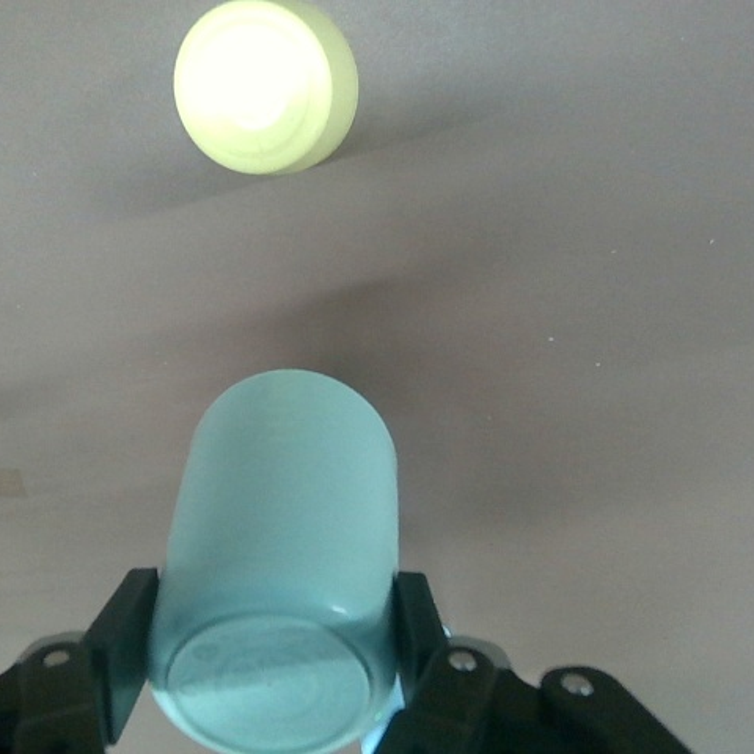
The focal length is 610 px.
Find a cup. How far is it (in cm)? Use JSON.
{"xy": [274, 660], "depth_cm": 12.7}
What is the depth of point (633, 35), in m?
0.271
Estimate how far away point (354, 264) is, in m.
0.323
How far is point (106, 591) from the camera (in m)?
0.435
